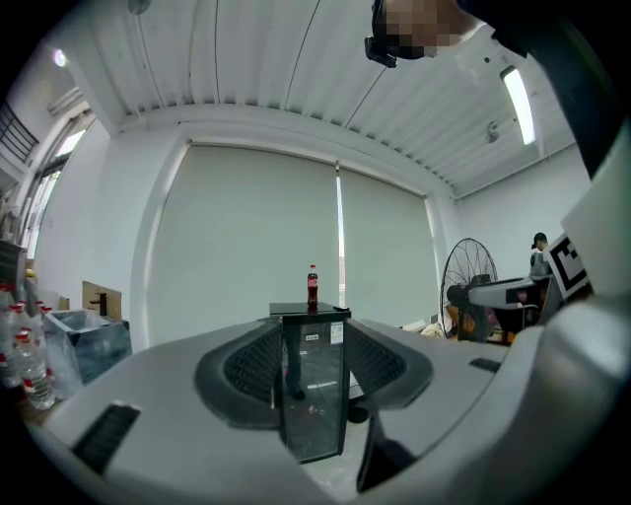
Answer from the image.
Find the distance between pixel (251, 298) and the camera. 1.074 meters
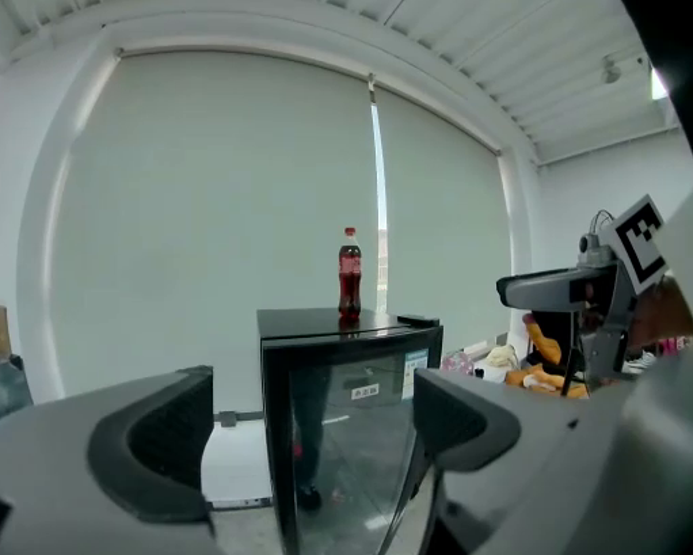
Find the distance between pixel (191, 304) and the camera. 0.689 meters
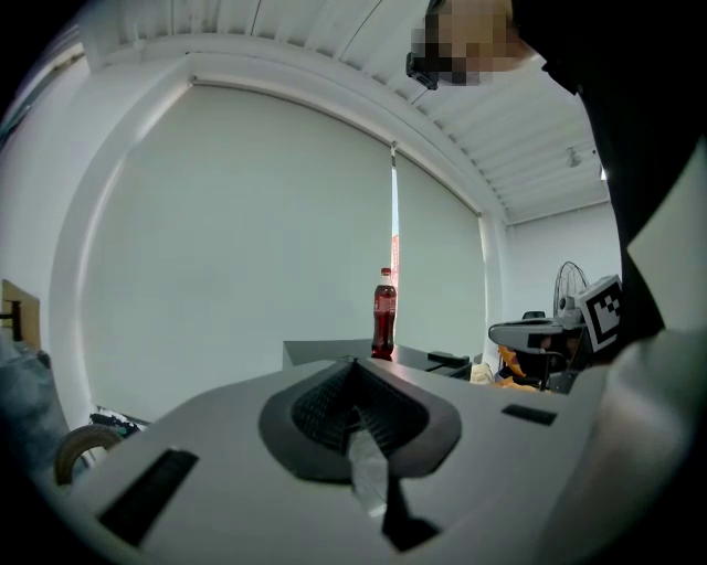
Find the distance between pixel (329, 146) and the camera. 0.895 meters
